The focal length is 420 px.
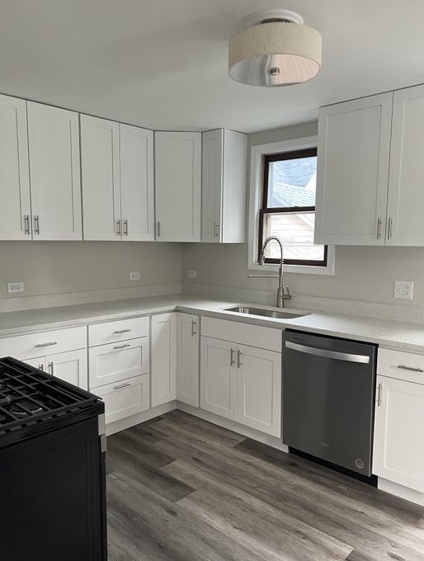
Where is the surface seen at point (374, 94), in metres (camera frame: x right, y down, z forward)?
(1.01, -1.16, 2.65)

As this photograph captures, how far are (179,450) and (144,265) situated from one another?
1.79 metres

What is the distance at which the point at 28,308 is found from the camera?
3.25 m

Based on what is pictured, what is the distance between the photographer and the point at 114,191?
340 centimetres

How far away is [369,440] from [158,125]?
9.08ft

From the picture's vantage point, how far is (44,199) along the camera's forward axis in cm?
296

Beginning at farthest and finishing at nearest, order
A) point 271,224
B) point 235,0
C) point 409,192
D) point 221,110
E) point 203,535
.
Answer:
point 271,224 > point 221,110 > point 409,192 > point 203,535 > point 235,0

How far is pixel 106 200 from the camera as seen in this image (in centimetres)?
335

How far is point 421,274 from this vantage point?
2.83 m

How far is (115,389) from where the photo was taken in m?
3.16

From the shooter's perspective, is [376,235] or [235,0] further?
[376,235]

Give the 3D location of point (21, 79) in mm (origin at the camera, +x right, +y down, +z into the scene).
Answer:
(-1109, -1166, 2467)

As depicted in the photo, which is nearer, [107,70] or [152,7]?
[152,7]

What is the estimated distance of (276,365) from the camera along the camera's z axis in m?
2.90

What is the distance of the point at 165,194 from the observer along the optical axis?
371cm

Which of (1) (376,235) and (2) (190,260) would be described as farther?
(2) (190,260)

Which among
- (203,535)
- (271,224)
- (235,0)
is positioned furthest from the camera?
(271,224)

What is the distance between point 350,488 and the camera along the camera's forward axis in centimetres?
255

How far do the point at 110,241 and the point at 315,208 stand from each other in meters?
1.73

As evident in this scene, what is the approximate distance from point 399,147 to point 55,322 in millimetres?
2429

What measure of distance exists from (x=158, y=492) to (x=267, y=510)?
0.63 m

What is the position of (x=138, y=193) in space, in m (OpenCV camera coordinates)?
(-0.62, -0.73, 3.59)

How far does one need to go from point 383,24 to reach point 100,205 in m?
2.25
